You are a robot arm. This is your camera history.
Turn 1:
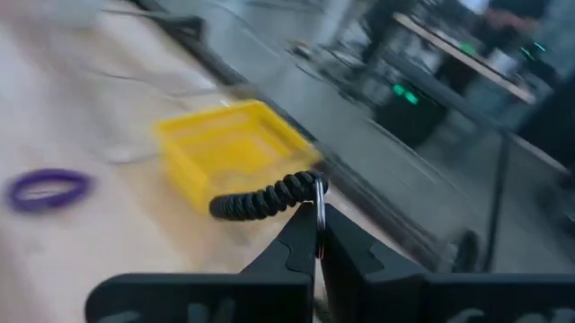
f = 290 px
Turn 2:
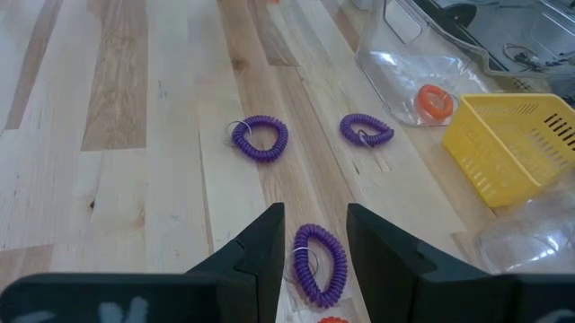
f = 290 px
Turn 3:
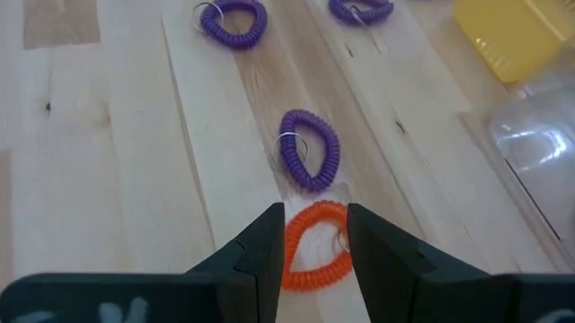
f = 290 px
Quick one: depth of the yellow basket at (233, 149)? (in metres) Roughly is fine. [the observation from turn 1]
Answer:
0.4
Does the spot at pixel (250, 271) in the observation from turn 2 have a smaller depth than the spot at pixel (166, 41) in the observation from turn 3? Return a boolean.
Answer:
true
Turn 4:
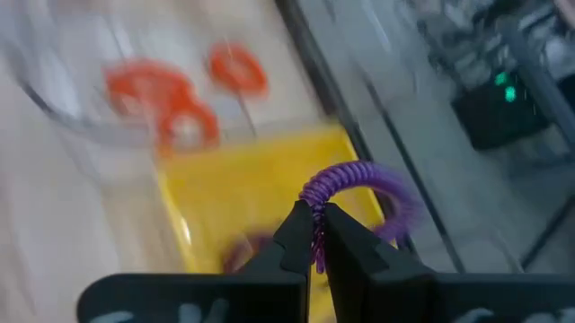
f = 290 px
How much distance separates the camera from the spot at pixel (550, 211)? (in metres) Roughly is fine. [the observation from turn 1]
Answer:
2.4
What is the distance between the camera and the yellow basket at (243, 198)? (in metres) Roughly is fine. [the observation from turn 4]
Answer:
0.2
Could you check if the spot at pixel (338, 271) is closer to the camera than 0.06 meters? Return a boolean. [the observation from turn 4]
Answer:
false
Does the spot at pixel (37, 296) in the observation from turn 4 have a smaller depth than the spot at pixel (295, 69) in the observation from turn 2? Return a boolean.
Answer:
true
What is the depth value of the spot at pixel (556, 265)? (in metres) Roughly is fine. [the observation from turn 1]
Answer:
1.8
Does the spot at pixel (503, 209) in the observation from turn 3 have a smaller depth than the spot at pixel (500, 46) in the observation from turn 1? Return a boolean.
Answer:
true
